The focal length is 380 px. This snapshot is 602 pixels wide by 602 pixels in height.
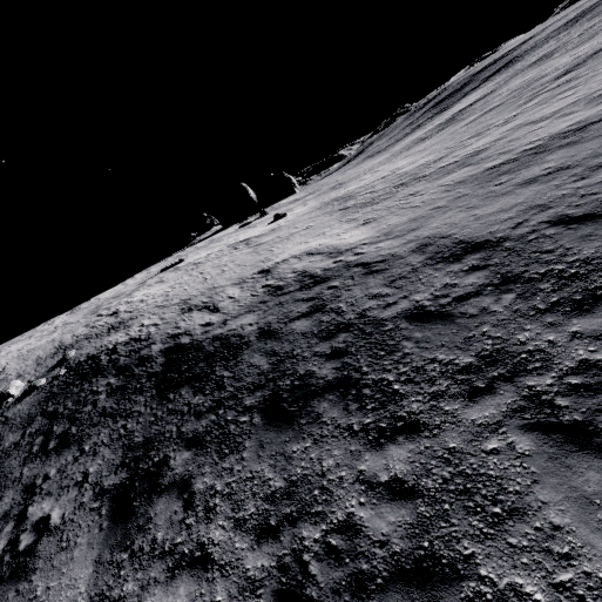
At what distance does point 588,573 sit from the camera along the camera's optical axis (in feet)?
11.9

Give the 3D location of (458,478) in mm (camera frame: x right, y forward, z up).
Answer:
(2144, 5124, -2388)

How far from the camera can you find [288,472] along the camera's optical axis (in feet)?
23.6

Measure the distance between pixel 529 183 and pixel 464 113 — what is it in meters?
37.1

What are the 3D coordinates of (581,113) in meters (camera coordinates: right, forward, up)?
(11.50, 14.29, 7.70)

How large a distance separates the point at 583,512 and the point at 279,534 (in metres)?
4.26

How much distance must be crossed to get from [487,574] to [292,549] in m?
2.84

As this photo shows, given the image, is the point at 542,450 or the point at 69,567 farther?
the point at 69,567

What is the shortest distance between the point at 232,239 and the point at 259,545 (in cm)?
3692

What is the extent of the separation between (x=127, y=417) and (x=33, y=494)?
289 centimetres

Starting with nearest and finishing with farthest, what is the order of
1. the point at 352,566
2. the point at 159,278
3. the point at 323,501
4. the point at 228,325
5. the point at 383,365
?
the point at 352,566, the point at 323,501, the point at 383,365, the point at 228,325, the point at 159,278

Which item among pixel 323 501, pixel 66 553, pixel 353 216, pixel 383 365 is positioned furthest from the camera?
pixel 353 216

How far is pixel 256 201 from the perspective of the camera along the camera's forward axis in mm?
75392

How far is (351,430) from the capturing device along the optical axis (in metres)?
7.10

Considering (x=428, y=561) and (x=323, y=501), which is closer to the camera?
(x=428, y=561)

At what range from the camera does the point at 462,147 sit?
876 inches

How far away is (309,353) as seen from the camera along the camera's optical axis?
10.2 metres

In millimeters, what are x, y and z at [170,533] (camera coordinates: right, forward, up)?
(-2462, 7625, -4413)

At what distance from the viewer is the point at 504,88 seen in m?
38.7

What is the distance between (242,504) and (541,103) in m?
24.9

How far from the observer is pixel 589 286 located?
21.0ft

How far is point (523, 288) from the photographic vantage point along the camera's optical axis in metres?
7.46

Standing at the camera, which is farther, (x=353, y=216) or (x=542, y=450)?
(x=353, y=216)
